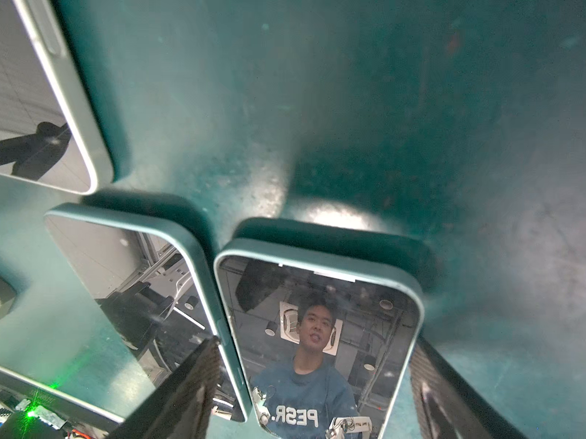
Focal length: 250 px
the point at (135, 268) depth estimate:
11.0 cm
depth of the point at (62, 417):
32.4 cm
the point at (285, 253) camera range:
8.0 cm
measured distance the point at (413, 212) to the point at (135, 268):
11.0 cm
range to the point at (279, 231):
8.6 cm
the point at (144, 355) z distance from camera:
15.6 cm
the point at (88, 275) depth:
12.5 cm
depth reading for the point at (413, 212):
6.7 cm
